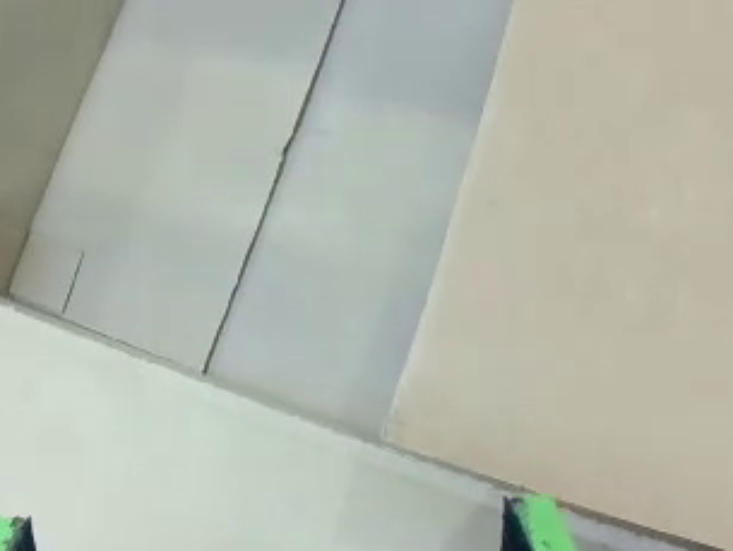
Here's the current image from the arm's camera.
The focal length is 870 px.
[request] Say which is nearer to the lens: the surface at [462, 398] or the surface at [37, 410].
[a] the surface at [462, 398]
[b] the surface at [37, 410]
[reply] [a] the surface at [462, 398]
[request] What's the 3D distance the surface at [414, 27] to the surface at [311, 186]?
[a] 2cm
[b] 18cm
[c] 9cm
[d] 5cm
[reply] [c] 9cm
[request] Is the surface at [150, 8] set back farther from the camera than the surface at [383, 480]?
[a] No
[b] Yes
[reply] [b] Yes
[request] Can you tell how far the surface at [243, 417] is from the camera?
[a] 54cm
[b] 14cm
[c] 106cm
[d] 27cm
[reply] [d] 27cm
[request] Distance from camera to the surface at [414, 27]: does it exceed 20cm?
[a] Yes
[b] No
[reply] [a] Yes
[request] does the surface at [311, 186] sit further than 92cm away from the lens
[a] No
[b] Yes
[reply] [a] No
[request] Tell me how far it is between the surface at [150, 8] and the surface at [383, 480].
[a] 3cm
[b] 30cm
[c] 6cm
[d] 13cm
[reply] [b] 30cm
